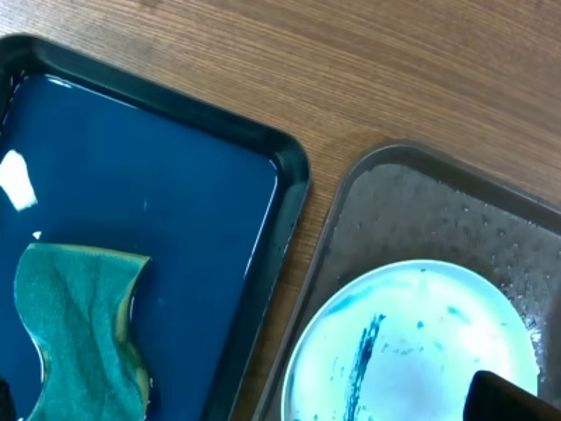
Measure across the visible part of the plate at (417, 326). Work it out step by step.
Physical span: about 17.9 cm
Opposite edges: (287, 372), (536, 372)
Apparent span = 536 - 287 = 249 px
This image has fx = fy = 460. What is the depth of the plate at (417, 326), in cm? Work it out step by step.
Depth = focal length * physical span / apparent span = 460 * 17.9 / 249 = 33.1 cm
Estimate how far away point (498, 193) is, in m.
0.318
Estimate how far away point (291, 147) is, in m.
0.264
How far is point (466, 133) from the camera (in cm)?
32.3
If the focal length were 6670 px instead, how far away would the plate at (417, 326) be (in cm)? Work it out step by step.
Depth = focal length * physical span / apparent span = 6670 * 17.9 / 249 = 479.5 cm
